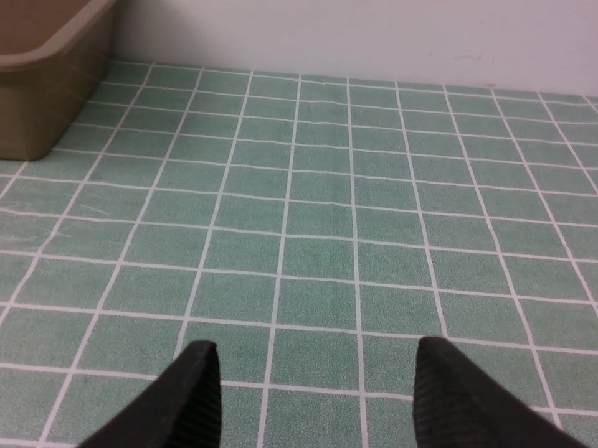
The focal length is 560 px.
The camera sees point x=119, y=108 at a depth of 18.7 in.
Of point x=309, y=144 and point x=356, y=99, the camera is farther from point x=356, y=99.
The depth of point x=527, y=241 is 14.6 in.
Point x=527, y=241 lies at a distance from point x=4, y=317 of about 12.4 in.
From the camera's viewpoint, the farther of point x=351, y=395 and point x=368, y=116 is point x=368, y=116.
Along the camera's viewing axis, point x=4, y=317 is 11.5 in out.
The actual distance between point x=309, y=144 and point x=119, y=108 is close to 6.4 in.
